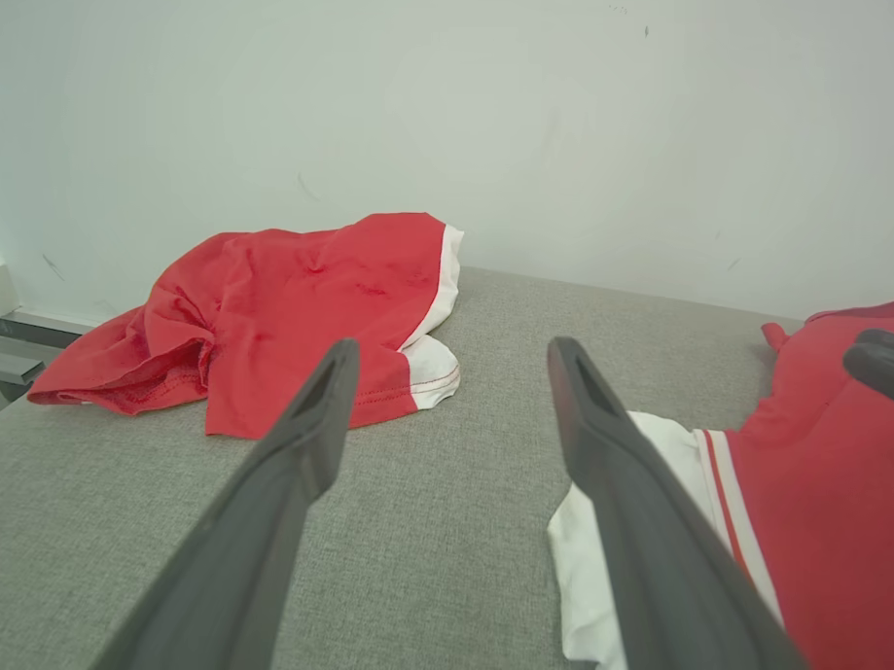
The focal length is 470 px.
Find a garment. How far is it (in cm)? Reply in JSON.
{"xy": [272, 292], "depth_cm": 36.2}
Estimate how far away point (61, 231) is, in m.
0.709
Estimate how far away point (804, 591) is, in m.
0.196
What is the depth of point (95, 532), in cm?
20.5
